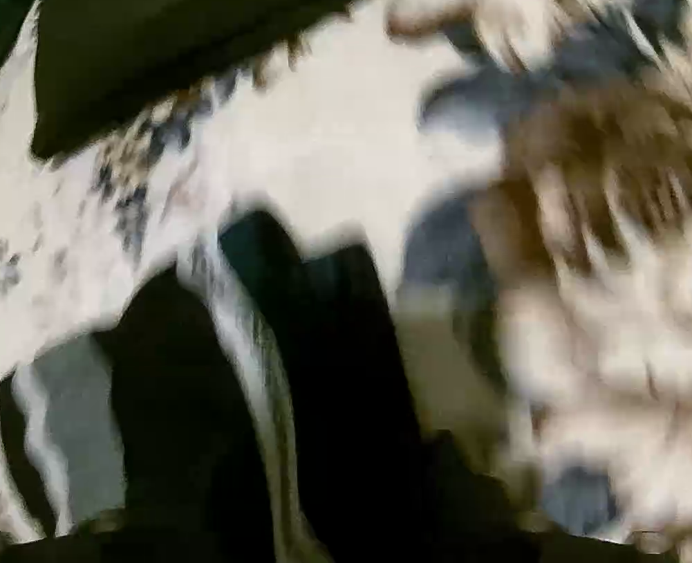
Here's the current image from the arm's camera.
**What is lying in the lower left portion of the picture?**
A dark cloth-like item with pale stripes

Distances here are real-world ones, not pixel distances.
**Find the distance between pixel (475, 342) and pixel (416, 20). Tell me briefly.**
~151 mm

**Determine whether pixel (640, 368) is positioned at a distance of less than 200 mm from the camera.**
yes

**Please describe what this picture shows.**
The picture is a blurry close view of a pale fabric surface with a floral pattern in brown and blue-grey, on which lie a dark item at the upper left and a dark striped item at the lower left.

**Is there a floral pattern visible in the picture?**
Yes, a floral pattern is visible on the pale fabric.

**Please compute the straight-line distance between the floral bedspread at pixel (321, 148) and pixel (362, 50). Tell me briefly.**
About 55 mm, straight-line.

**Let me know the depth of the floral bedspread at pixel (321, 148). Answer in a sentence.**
The camera is 194 mm from the floral bedspread at pixel (321, 148).

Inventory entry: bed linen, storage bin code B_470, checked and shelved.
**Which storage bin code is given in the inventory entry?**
The storage bin code given is B_470.

